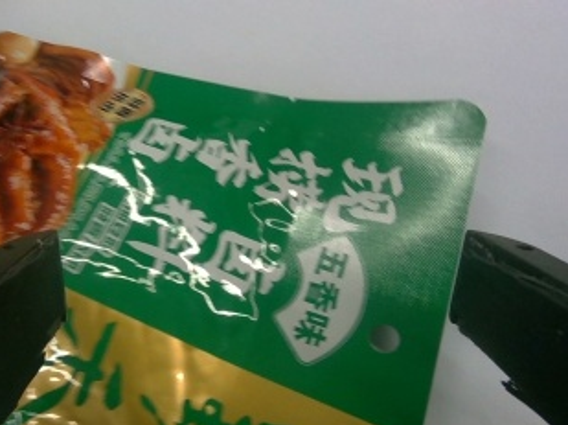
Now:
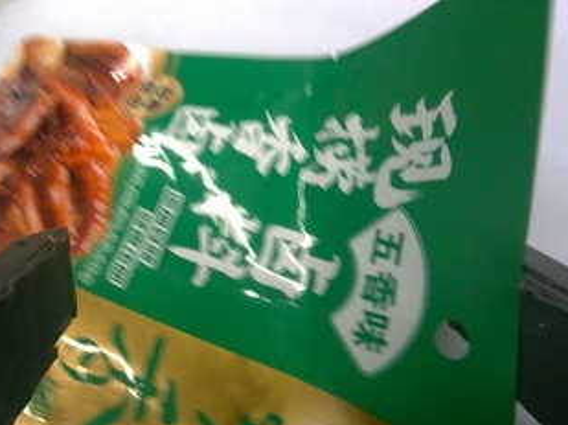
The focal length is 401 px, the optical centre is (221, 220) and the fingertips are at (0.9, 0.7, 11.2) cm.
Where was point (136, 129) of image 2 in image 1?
[106, 131]
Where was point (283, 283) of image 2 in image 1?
[232, 281]
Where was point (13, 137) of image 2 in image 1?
out of view
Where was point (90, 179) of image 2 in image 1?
[54, 170]
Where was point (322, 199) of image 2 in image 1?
[273, 213]
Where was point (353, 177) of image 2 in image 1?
[304, 201]
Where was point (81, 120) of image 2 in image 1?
[50, 115]
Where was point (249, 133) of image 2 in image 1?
[212, 148]
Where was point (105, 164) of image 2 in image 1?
[71, 158]
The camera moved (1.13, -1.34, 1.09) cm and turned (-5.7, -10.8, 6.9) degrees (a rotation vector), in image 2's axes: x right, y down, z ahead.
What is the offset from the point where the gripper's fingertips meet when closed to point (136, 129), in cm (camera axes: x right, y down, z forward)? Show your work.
Same point in image 1: (106, 131)
Lens distortion: small
With the camera's turn undone = (106, 131) rotated by (5.7, 10.8, -6.9) degrees = (171, 102)
Disparity in x = 171 − 136 = 35 px
Pixels from centre = 171 − 221 = -50 px
Depth = (focal length × move right − pixels from centre × move ahead) / disparity = (401 × 1.13 − (-50) × 1.09) / 35 = (453.13 − (-54.5)) / 35 = 507.63 / 35 = 14.5 cm
Right of the camera = (x − centre x) × depth / focal length = (136 − 221) × 14.5 / 401 = -3.1 cm
Down from the camera = (y − centre y) × depth / focal length = (129 − 220) × 14.5 / 401 = -3.3 cm
From the fingertips = (right, down, depth) − fingertips = (-3.1, -3.3, 14.5) − (0.9, 0.7, 11.2) = (-4.0, -4.0, 3.3) cm
Between the fingers? no
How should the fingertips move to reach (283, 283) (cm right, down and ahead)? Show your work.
Same point in image 1: (232, 281)
Lens distortion: small
With the camera's turn undone = (232, 281) rotated by (5.7, 10.8, -6.9) degrees = (313, 235)
Disparity in y = 235 − 283 = -48 px
Pixels from centre = 235 − 220 = 15 px
Depth = (focal length × move down − pixels from centre × move ahead) / disparity = (401 × (-1.34) − 15 × 1.09) / (-48) = (-537.34 − 16.35) / (-48) = -553.69 / (-48) = 11.5 cm
Right of the camera = (x − centre x) × depth / focal length = (283 − 221) × 11.5 / 401 = 1.8 cm
Down from the camera = (y − centre y) × depth / focal length = (283 − 220) × 11.5 / 401 = 1.8 cm
From the fingertips = (right, down, depth) − fingertips = (1.8, 1.8, 11.5) − (0.9, 0.7, 11.2) = (0.9, 1.1, 0.3) cm
Between the fingers? maybe
